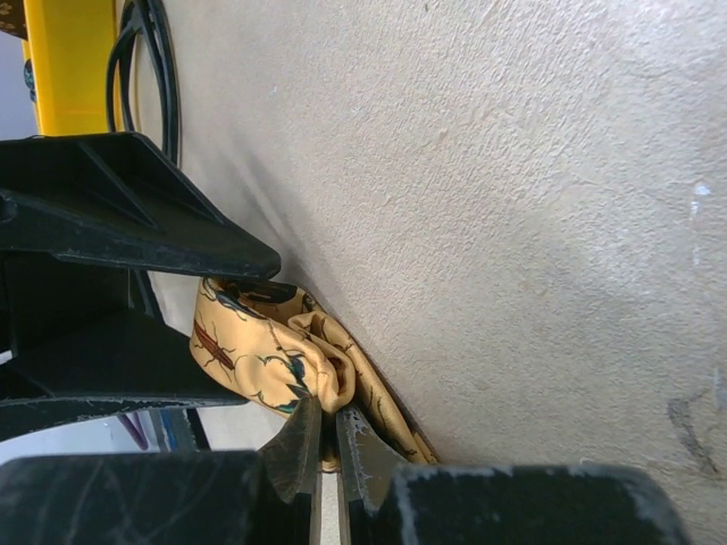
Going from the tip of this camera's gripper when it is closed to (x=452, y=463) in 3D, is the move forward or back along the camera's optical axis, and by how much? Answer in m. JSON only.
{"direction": "back", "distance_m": 0.022}

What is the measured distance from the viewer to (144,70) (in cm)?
33.0

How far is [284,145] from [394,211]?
0.065 meters

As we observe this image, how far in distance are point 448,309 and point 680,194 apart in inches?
2.11

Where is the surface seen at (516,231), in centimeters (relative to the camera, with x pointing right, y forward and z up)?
(2.9, 9.6, 0.8)

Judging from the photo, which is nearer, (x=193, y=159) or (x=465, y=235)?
(x=465, y=235)

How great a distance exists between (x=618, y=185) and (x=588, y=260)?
0.013m

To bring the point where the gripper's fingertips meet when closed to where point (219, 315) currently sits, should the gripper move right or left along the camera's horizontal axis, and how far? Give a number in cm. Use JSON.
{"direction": "left", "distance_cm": 3.6}

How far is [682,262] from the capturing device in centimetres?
7.3

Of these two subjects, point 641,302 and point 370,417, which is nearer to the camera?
point 641,302

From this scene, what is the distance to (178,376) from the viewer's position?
17.8 cm

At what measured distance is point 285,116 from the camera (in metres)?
0.169

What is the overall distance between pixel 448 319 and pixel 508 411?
0.024 meters

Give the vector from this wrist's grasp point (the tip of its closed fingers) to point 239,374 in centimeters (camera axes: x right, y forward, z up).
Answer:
(-3.0, 1.0, 0.6)

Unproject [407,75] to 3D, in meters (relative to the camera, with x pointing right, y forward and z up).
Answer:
(0.010, 0.116, 0.046)

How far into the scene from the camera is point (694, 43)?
69 millimetres

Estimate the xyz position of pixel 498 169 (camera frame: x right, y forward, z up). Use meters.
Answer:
(0.026, 0.098, 0.020)

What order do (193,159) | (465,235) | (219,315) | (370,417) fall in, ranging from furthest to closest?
(193,159)
(219,315)
(370,417)
(465,235)

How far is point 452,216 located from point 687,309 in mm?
49

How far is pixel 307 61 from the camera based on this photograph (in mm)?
153

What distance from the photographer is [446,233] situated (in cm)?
11.2

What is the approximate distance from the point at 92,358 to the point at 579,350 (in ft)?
0.547

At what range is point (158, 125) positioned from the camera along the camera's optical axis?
0.317 m

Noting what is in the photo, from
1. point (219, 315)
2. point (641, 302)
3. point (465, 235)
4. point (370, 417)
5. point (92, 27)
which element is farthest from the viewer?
point (92, 27)

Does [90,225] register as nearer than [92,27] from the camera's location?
Yes

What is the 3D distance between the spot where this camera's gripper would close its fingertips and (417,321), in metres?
0.040

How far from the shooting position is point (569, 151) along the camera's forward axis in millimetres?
86
